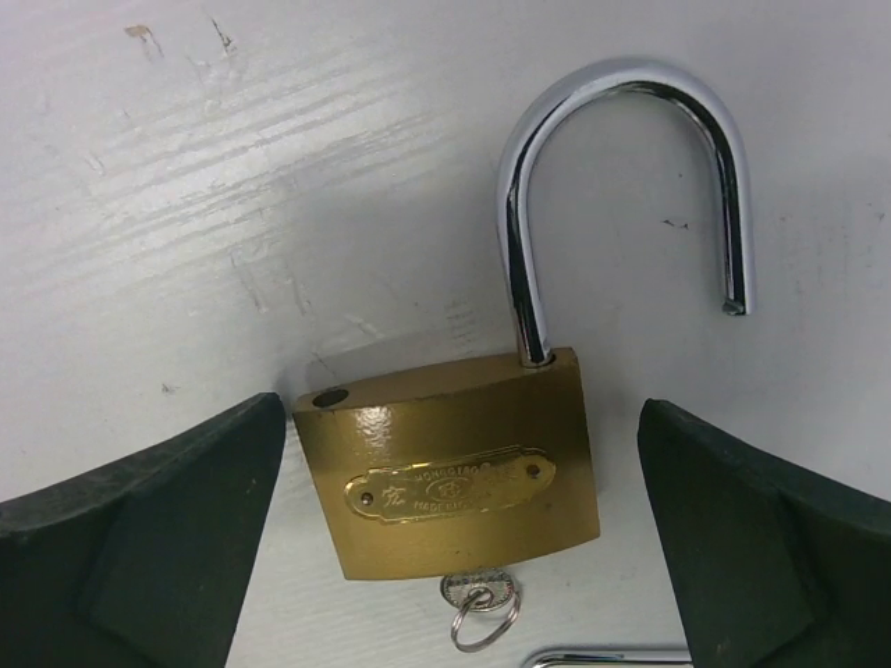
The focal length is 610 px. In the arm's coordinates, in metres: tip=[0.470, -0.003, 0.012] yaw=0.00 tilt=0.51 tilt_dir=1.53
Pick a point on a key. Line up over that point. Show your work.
Key: pixel (479, 607)
Spot straight below the gripper: (459, 407)
Offset right in the image ≈ 0.006 m
Offset up in the image ≈ -0.068 m
Image right, in the arm's axes = (cos(yaw), sin(yaw)) = (cos(0.00), sin(0.00)) = (1.000, 0.000)
Image up, in the arm's axes = (-sin(yaw), cos(yaw)) = (0.000, 1.000)
Move = offset right × image right + offset up × image up = 0.006 × (1.000, 0.000) + (-0.068) × (0.000, 1.000) = (0.006, -0.068) m
New position = tip + move = (0.470, -0.003) + (0.006, -0.068) = (0.476, -0.071) m
Distance to move = √(0.006² + (-0.068)²) = 0.068 m
Lined up already (within 0.02 m)? 0.068 ≥ 0.02, so no
